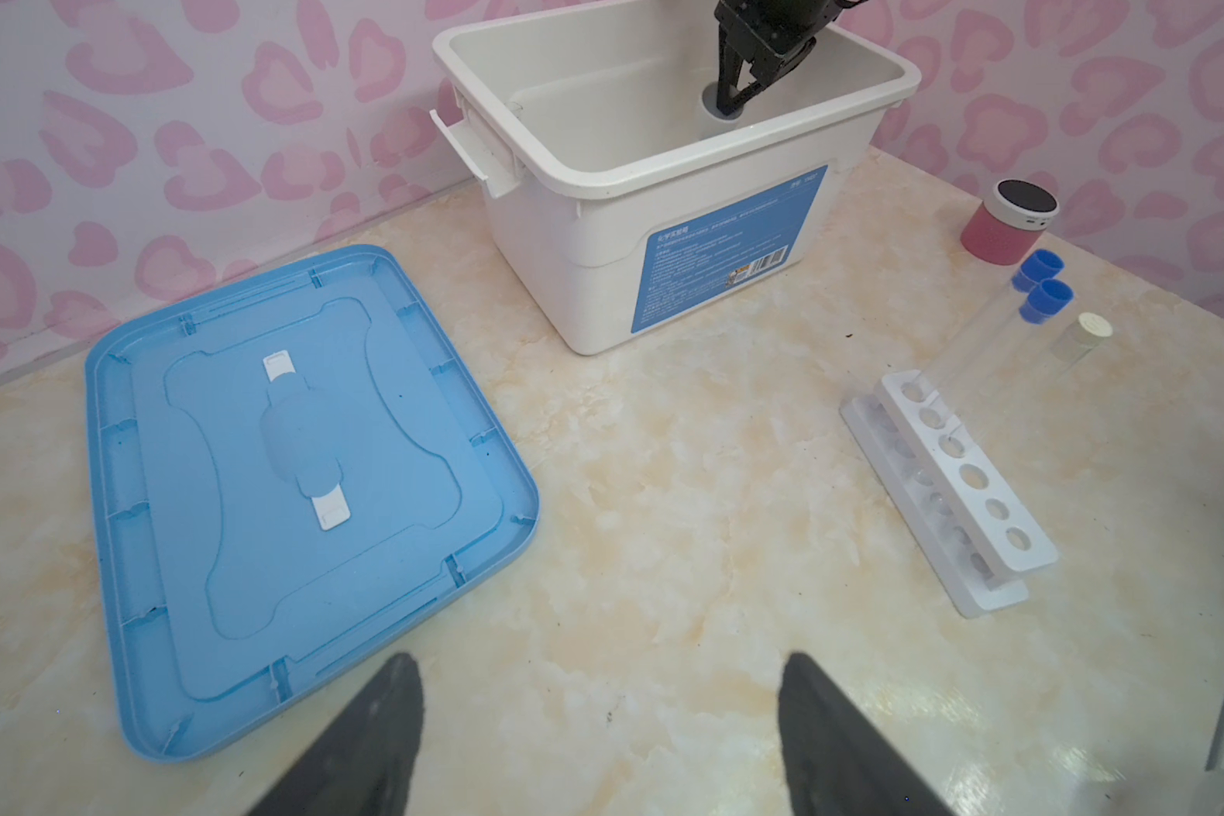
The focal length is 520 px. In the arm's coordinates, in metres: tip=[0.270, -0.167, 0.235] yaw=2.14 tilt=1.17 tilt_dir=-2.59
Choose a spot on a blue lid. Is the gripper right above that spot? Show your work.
Blue lid: pixel (317, 490)
Spot straight below the gripper: (573, 794)
Offset right in the picture ≈ -0.179 m
Offset up in the picture ≈ 0.158 m
Picture right, in the arm's axes = (cos(yaw), sin(yaw)) = (cos(2.14), sin(2.14)) = (-0.539, 0.842)
Picture up, in the arm's axes = (-sin(yaw), cos(yaw)) = (-0.842, -0.539)
Move = offset right × picture right + offset up × picture up = -0.179 × (-0.539, 0.842) + 0.158 × (-0.842, -0.539) = (-0.037, -0.236) m
Goal = tip + move = (0.270, -0.167) + (-0.037, -0.236) = (0.233, -0.403) m
Length of the move = √((-0.037)² + (-0.236)²) = 0.239 m
Lined up (within 0.02 m)? 0.239 ≥ 0.02, so no
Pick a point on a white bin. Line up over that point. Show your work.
White bin: pixel (642, 219)
Spot straight below the gripper: (573, 794)
Offset right in the picture ≈ 0.038 m
Offset up in the picture ≈ 0.277 m
Picture right, in the arm's axes = (cos(yaw), sin(yaw)) = (cos(2.14), sin(2.14)) = (-0.539, 0.842)
Picture up, in the arm's axes = (-sin(yaw), cos(yaw)) = (-0.842, -0.539)
Move = offset right × picture right + offset up × picture up = 0.038 × (-0.539, 0.842) + 0.277 × (-0.842, -0.539) = (-0.254, -0.117) m
Goal = tip + move = (0.270, -0.167) + (-0.254, -0.117) = (0.016, -0.284) m
Length of the move = √((-0.254)² + (-0.117)²) = 0.280 m
Lined up already (within 0.02 m)? 0.280 ≥ 0.02, so no
